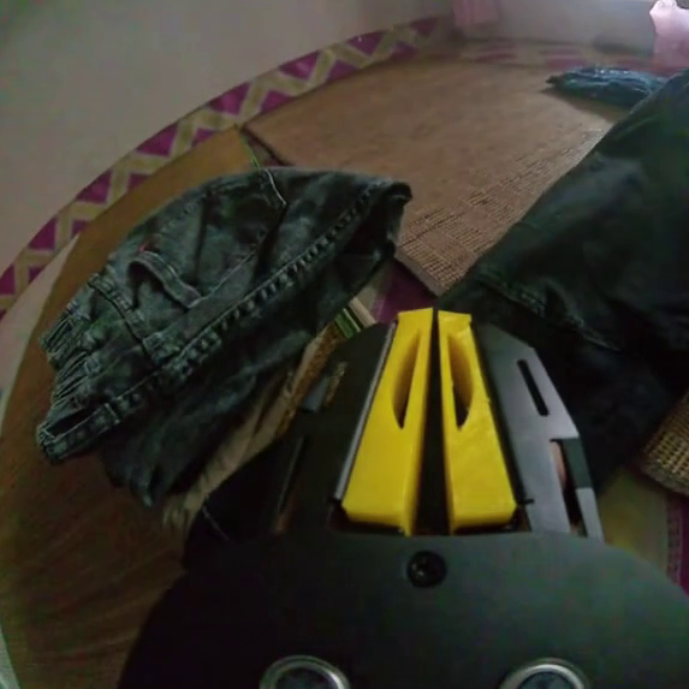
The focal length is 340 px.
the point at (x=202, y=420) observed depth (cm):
32.2
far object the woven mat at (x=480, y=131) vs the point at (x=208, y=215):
woven mat at (x=480, y=131)
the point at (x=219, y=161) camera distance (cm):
124.0
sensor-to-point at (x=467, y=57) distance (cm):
132.5
